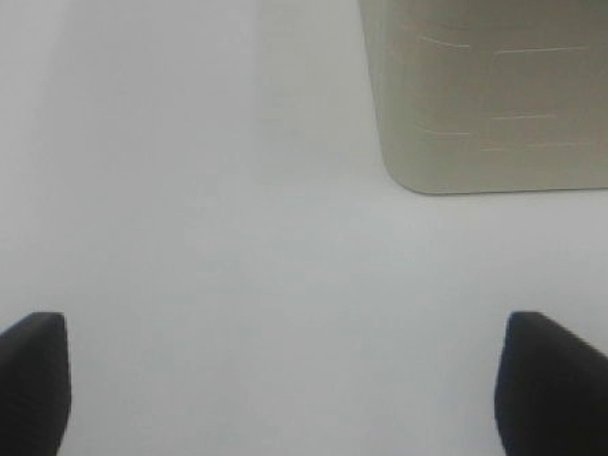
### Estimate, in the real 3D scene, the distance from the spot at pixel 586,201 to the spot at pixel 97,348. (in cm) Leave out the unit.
33.6

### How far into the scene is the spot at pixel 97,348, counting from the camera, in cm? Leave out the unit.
40.7

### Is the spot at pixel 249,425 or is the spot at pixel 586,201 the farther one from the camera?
spot at pixel 586,201

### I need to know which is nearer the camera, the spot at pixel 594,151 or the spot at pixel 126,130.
spot at pixel 594,151

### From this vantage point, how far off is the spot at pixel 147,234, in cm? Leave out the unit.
45.5

